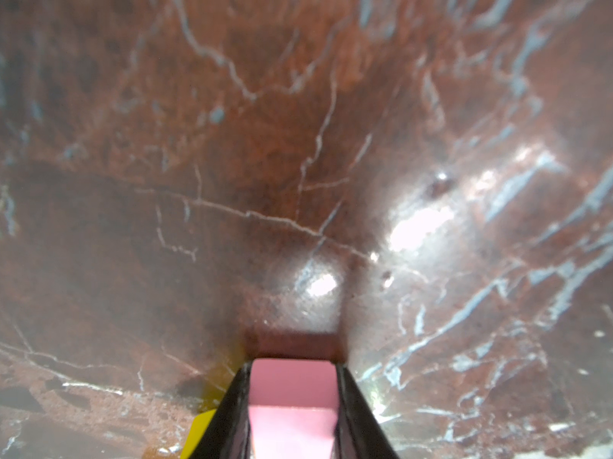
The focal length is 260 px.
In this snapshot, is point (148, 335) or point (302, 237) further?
point (148, 335)

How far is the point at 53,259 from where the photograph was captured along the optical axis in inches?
3.05

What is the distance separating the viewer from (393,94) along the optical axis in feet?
0.167

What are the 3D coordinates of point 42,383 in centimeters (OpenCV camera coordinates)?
(-13.2, 7.2, 12.2)

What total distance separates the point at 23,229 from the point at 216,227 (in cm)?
5.9

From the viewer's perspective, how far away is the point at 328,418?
82 mm

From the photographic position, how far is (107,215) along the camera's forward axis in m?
0.068

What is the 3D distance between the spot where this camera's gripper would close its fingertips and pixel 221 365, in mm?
30

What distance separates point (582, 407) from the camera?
102 millimetres

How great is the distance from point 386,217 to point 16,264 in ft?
0.382

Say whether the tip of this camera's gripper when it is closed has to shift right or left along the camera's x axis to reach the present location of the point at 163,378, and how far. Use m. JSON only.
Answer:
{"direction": "left", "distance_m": 0.058}

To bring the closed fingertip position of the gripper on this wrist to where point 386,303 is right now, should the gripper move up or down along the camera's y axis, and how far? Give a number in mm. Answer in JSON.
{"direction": "up", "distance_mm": 30}

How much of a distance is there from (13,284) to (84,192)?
5.5 centimetres

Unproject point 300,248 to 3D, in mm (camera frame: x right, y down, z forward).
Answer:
(-2, 5, 70)

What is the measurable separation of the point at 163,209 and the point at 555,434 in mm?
172

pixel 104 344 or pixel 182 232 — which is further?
pixel 104 344

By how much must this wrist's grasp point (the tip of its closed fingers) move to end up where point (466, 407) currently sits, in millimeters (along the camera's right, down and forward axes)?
(68, 16, 11)

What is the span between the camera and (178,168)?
0.060 metres

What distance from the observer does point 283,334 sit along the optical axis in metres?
0.088

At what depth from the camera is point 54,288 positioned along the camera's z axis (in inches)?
3.33

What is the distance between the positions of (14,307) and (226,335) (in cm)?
8.1

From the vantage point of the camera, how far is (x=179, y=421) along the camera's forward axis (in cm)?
13.1

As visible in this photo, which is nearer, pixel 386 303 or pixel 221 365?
pixel 386 303

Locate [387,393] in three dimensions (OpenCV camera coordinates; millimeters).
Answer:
(32, 60, 103)

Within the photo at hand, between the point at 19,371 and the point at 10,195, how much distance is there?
0.343ft
